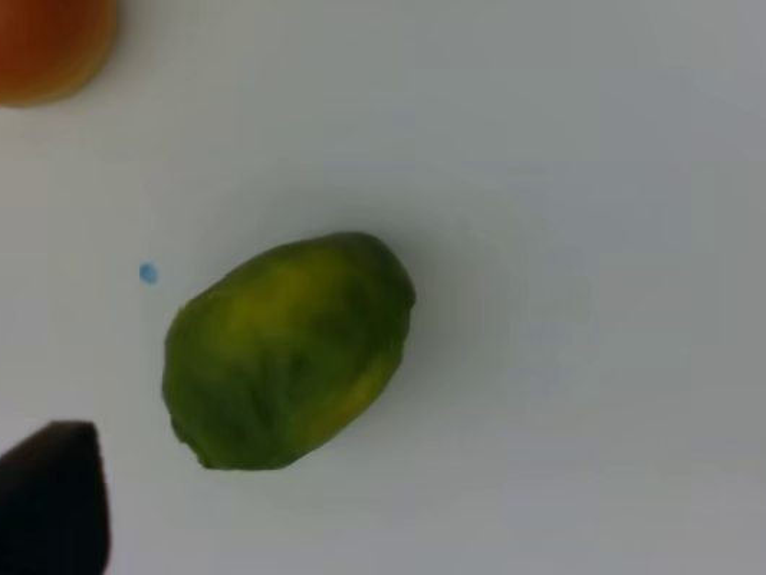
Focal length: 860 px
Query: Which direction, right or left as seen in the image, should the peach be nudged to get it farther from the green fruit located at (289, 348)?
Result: left
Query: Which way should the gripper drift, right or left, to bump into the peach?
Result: left
